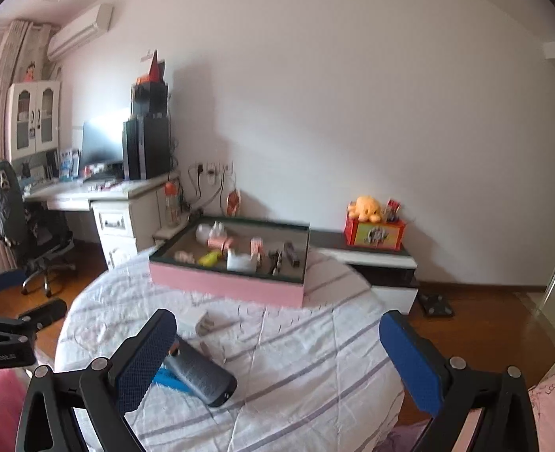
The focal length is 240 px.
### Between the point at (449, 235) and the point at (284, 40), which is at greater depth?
That would be the point at (449, 235).

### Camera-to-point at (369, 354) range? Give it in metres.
Maybe 0.28 m.

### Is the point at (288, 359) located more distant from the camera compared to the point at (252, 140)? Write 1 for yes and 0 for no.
0

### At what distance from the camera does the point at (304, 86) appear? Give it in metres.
Maybe 1.25 m.

